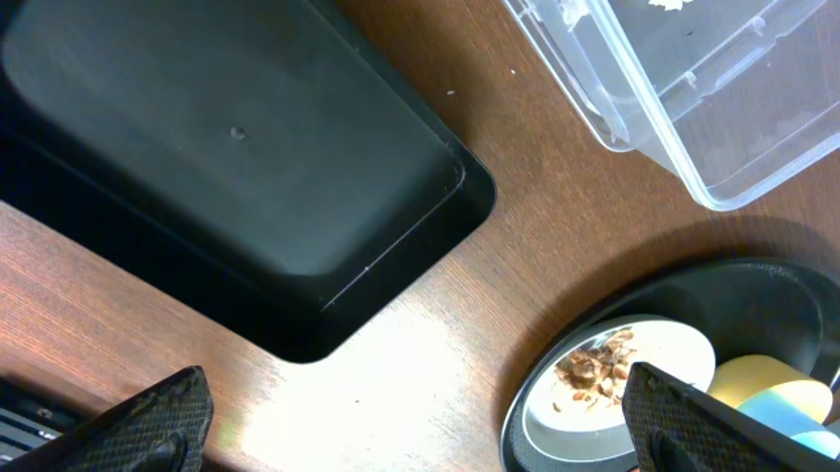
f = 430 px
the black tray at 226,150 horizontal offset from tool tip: 0.120 meters left
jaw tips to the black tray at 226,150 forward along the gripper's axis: 0.189 meters
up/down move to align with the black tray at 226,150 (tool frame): 0.005 meters up
